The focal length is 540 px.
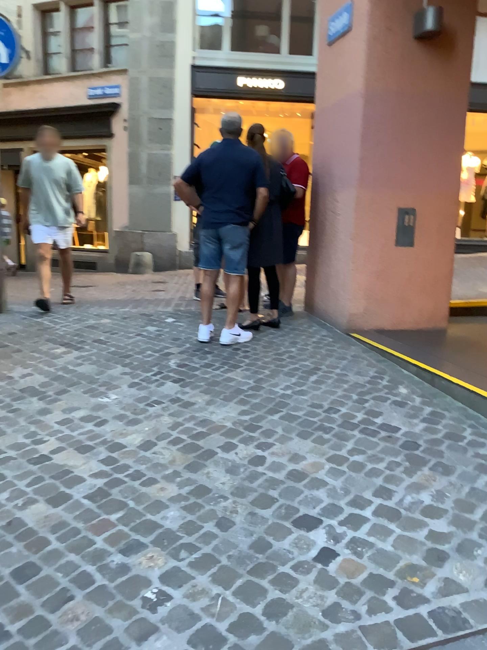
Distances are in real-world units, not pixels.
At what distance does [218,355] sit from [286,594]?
2.30 meters

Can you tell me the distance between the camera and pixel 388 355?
12.1ft

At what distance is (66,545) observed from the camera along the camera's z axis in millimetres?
1908

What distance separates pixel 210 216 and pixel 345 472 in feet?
7.77

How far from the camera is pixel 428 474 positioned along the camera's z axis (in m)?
2.24

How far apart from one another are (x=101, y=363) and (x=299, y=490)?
2.07 meters

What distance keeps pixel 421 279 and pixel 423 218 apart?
0.50 m

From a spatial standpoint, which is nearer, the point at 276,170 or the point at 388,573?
the point at 388,573

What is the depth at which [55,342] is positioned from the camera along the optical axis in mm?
4336

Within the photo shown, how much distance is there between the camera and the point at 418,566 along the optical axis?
1.74m

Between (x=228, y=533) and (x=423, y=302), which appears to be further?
(x=423, y=302)

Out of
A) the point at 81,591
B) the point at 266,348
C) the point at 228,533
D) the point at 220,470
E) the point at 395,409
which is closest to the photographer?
the point at 81,591

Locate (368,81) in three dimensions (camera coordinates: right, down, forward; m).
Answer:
(0.95, -1.78, 4.09)

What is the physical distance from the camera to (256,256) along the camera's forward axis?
14.8 feet

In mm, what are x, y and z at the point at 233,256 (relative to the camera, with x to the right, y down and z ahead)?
(-74, -497, 4395)

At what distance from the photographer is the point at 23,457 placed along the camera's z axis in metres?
2.56

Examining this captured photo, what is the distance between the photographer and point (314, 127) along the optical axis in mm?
4703

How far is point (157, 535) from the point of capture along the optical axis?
76.5 inches

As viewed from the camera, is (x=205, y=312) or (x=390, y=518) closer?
(x=390, y=518)

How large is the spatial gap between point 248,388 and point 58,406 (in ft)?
3.63

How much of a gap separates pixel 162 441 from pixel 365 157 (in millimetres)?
2769

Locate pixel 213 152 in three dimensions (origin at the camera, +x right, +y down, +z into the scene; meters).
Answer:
(-0.22, -1.23, 4.02)

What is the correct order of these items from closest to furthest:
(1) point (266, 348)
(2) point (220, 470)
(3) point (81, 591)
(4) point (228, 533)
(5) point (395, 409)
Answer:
(3) point (81, 591) < (4) point (228, 533) < (2) point (220, 470) < (5) point (395, 409) < (1) point (266, 348)
